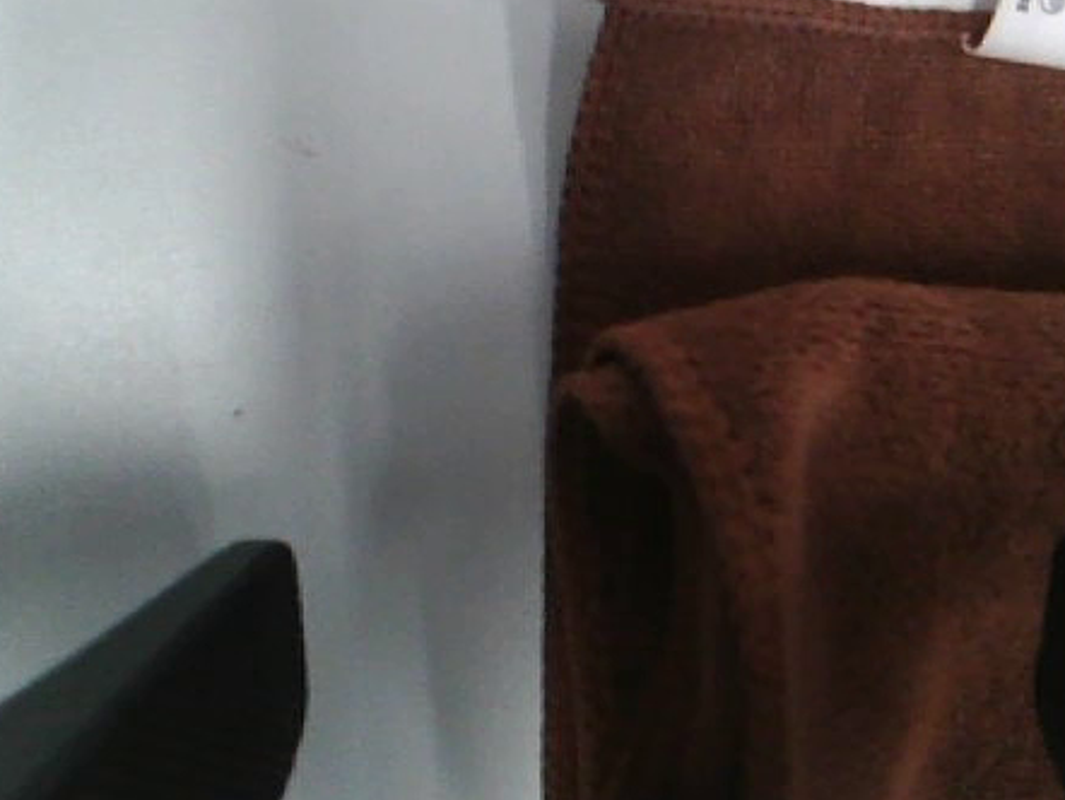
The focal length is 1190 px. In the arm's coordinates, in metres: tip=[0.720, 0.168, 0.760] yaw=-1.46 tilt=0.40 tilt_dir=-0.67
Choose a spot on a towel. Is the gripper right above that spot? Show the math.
Towel: at (914, 312)
Where the gripper would land: (662, 610)
Offset right in the picture ≈ 0.026 m
Offset up in the picture ≈ 0.031 m
Picture right, in the arm's axes = (cos(yaw), sin(yaw)) = (cos(-1.46), sin(-1.46)) = (0.111, -0.994)
Picture up, in the arm's axes = (-sin(yaw), cos(yaw)) = (0.994, 0.111)
Move = offset right · picture right + offset up · picture up = 0.026 · (0.111, -0.994) + 0.031 · (0.994, 0.111) = (0.034, -0.022) m
Goal = tip + move = (0.720, 0.168) + (0.034, -0.022) = (0.754, 0.146) m
Length of the move = √(0.034² + (-0.022)²) = 0.040 m
Lined up (within 0.02 m)? 0.040 ≥ 0.02, so no
